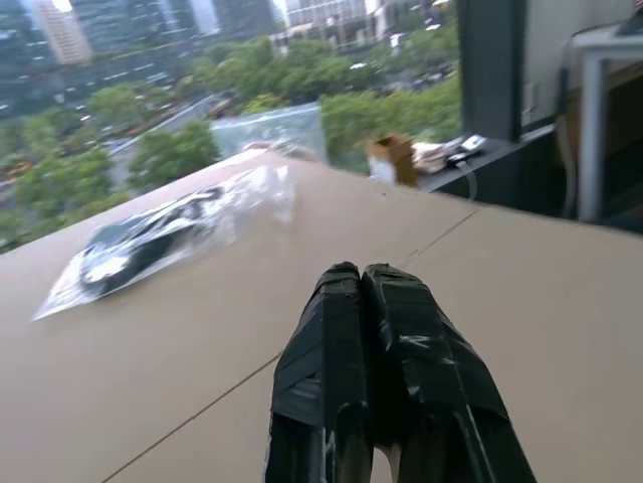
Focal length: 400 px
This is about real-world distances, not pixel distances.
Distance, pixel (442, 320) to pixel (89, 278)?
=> 38 cm
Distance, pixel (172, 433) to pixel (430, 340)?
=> 18 cm
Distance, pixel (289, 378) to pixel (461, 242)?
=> 25 cm
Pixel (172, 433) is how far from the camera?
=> 20 cm
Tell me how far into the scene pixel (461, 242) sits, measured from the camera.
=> 29 cm
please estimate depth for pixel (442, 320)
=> 7 cm
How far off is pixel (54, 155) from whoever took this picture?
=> 111 cm
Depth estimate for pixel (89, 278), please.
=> 37 cm
